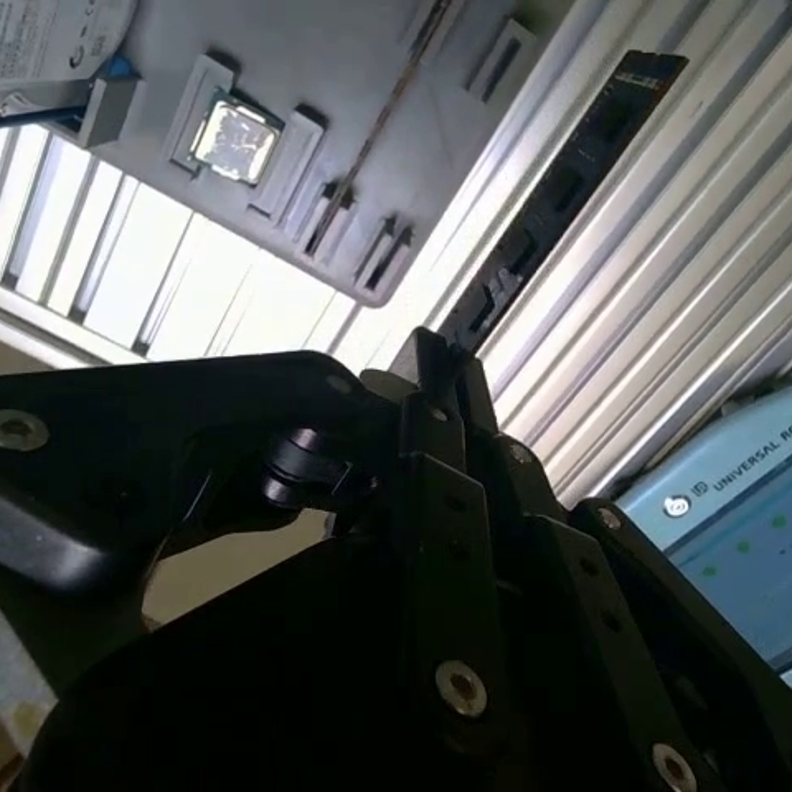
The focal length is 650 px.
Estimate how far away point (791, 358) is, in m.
0.390
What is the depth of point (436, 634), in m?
0.066
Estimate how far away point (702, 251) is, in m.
0.359
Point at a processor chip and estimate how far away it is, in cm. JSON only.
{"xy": [236, 141], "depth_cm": 31.7}
